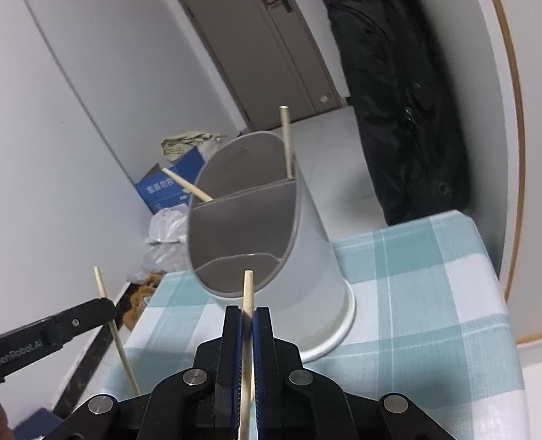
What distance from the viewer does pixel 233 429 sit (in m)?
0.061

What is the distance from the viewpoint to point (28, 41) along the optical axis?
89.0 cm

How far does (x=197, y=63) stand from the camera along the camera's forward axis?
7.437 feet

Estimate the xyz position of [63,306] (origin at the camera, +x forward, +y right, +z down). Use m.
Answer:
(0.940, -0.790, 0.325)

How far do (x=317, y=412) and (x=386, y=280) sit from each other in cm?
25.7

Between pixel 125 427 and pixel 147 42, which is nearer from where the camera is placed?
pixel 125 427

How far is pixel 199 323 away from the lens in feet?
1.171

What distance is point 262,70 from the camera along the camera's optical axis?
2.344m

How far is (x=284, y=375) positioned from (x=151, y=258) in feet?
4.332

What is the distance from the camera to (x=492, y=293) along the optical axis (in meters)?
0.217

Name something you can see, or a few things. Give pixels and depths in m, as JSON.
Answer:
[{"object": "single stick", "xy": [247, 289], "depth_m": 0.129}]

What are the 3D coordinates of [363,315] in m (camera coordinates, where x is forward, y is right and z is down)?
(0.272, 0.089, 0.089)

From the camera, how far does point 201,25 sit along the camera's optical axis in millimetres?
2165

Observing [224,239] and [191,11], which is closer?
[224,239]

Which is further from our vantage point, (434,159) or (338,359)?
(434,159)

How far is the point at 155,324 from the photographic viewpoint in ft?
1.264

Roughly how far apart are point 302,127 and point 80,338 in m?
2.063

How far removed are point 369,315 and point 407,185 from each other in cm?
24.3
